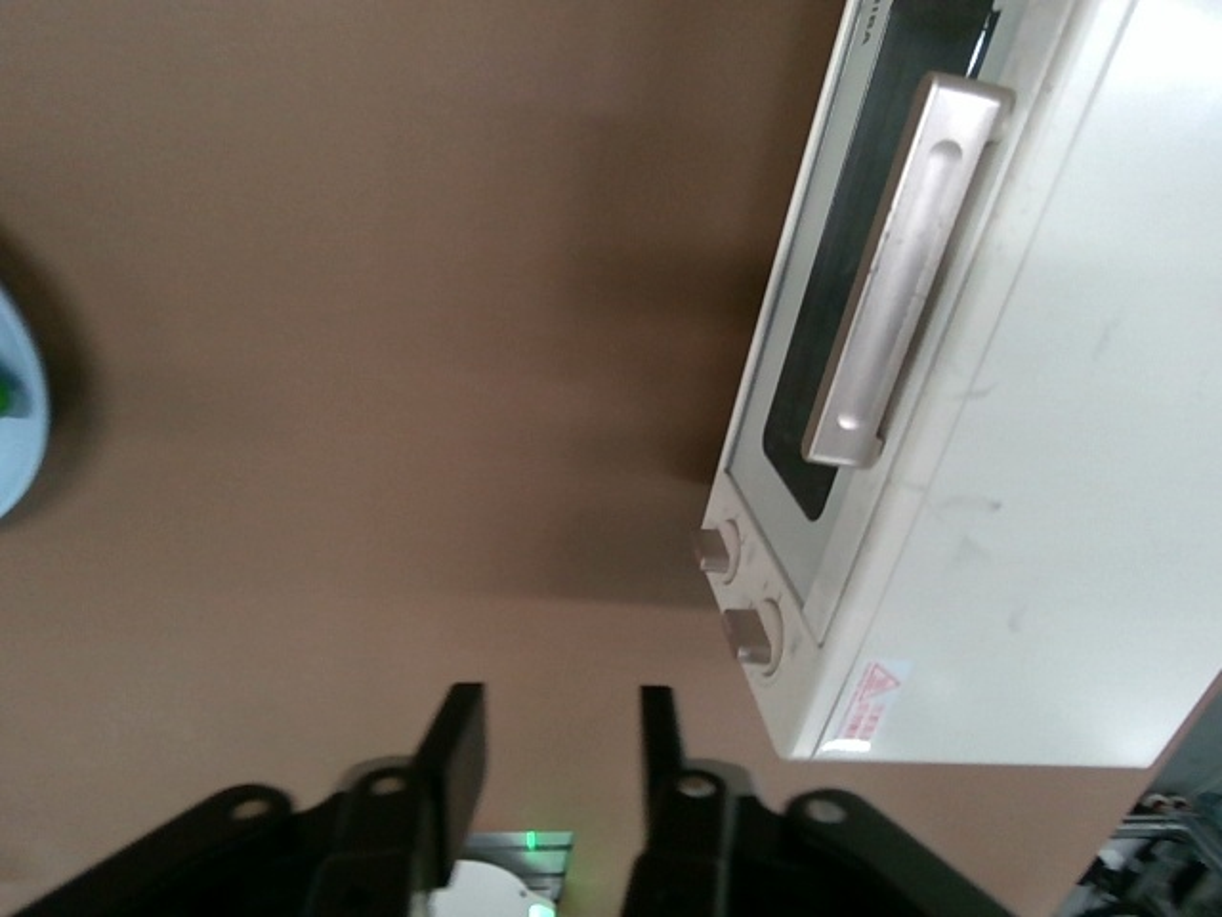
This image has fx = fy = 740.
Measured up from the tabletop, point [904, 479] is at twenty-one centimetres.
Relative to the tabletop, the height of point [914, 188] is nineteen centimetres.
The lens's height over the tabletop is forty-two centimetres.
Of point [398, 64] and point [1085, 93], point [1085, 93] is higher.
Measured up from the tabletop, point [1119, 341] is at twenty-one centimetres.
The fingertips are thirty centimetres off the tabletop.
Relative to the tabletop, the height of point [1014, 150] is twenty centimetres.
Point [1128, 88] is twenty-one centimetres above the tabletop.
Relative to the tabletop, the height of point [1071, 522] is twenty-one centimetres.
